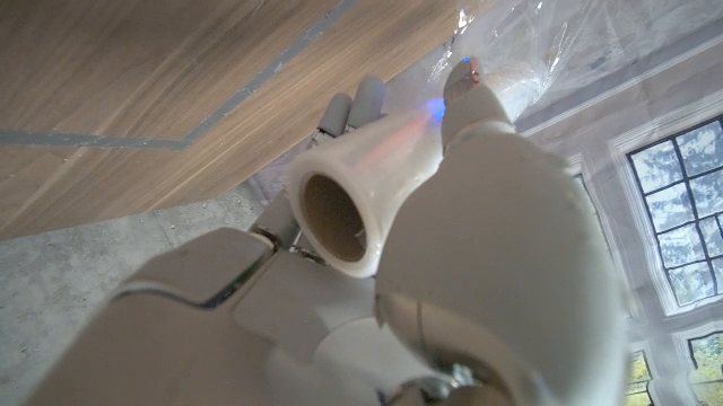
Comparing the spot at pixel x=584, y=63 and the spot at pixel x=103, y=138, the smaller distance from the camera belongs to the spot at pixel x=103, y=138.
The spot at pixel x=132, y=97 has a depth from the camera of 8 inches.
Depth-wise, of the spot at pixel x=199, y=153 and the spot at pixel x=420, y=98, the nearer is the spot at pixel x=199, y=153.
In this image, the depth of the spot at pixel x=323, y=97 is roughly 16 inches.
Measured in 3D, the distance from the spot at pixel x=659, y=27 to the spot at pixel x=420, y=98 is 14 inches.
